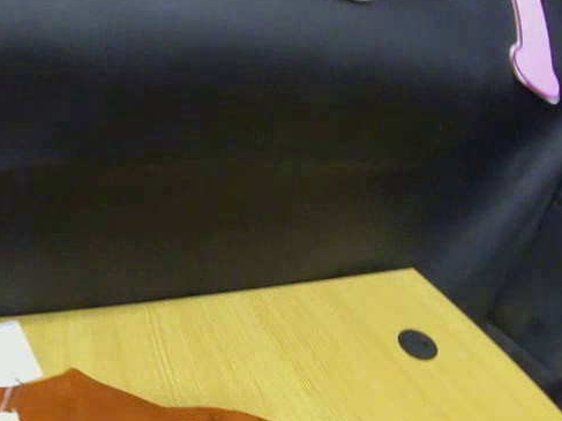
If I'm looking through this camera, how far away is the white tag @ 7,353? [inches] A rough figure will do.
Looks like 9 in.

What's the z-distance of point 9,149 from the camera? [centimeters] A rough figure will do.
Its depth is about 18 cm.

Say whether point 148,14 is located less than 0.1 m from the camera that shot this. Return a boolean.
False

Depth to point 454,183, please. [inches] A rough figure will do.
Somewhere near 17 in.

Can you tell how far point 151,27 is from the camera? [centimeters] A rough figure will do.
It's 19 cm away.

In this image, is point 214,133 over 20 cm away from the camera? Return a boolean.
True

